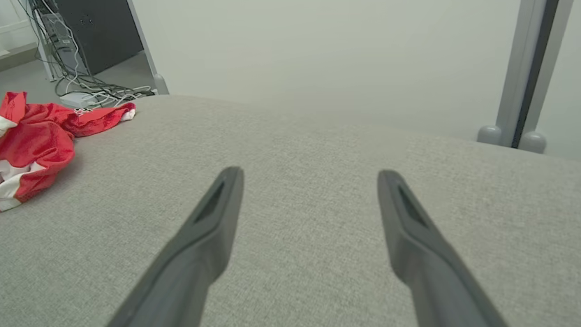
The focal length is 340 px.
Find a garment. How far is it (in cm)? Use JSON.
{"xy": [24, 151], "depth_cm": 34.5}
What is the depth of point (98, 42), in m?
1.89
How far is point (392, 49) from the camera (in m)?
0.65
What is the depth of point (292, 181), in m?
0.33
